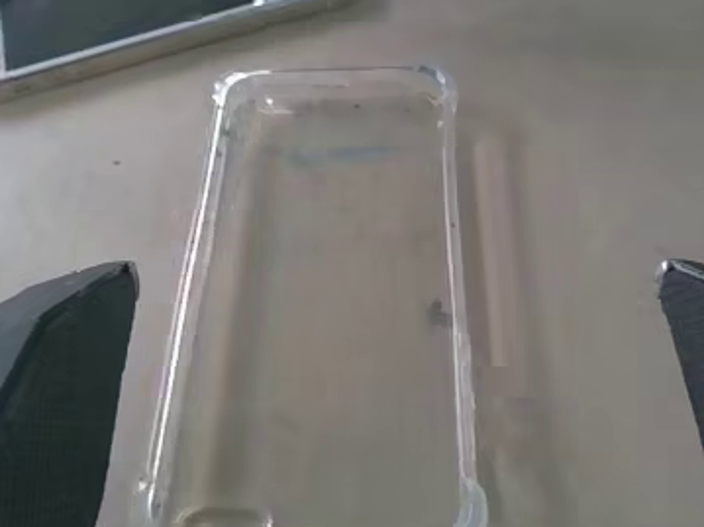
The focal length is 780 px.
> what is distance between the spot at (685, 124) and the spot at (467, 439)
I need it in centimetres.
9.6 centimetres.
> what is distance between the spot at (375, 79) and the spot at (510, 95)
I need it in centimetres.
3.5 centimetres.
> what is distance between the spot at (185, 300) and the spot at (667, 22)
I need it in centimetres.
14.6 centimetres.
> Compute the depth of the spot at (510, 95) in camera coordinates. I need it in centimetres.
19.5 centimetres.
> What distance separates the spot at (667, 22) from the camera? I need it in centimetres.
20.6 centimetres.
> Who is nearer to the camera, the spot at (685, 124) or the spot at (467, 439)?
The spot at (467, 439).
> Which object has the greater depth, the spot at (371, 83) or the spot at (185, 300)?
The spot at (371, 83).
